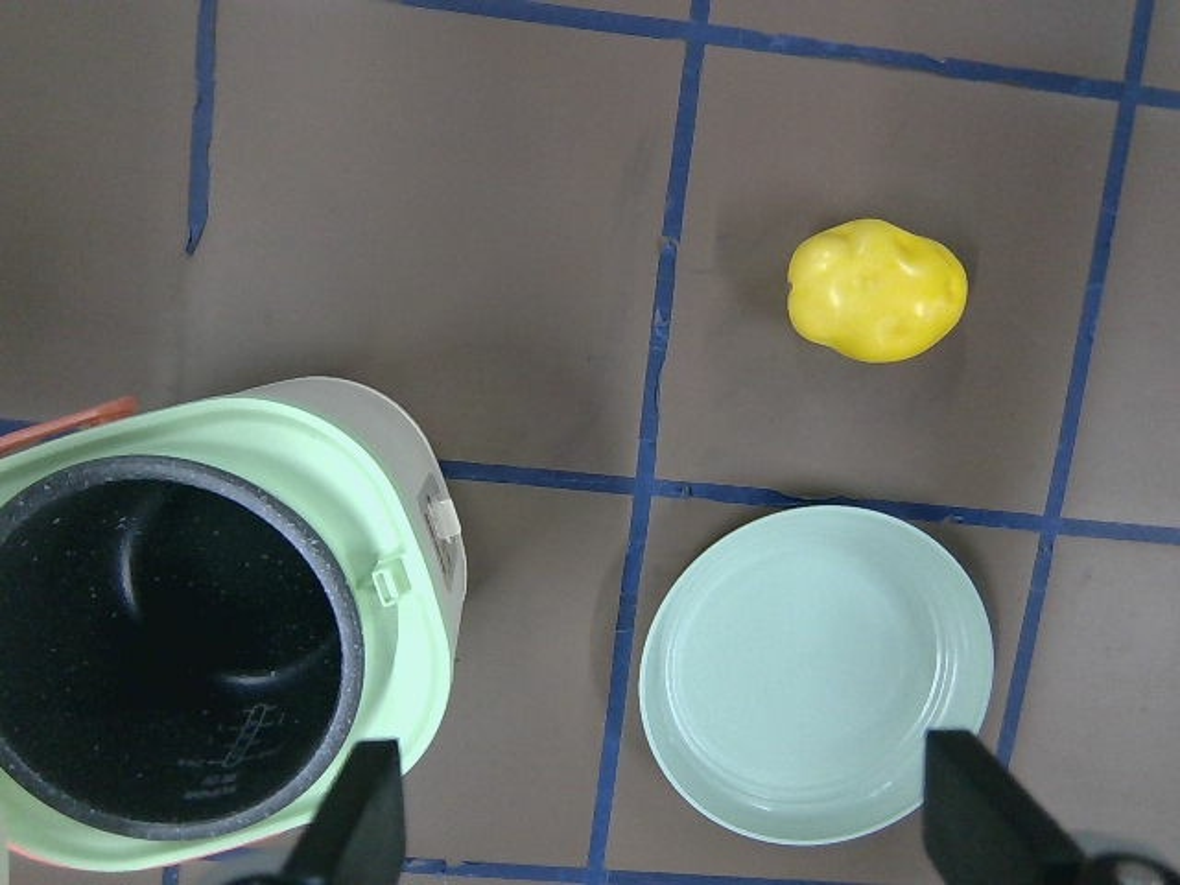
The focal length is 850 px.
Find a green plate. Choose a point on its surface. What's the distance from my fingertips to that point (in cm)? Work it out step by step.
Where the fingertips would meet: pixel (658, 757), depth ≈ 16.0 cm
Green plate: pixel (821, 637), depth ≈ 48.8 cm
Ahead = object depth − fingertip depth = 48.8 − 16.0 = 32.8 cm
Right of the fingertips ≈ 11.5 cm
Down from the fingertips ≈ 5.5 cm
Distance = √(ahead² + right² + down²) = √(32.8² + 11.5² + 5.5²) = 35.2 cm
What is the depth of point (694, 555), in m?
0.484
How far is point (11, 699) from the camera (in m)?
0.286
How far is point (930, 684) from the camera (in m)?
0.495
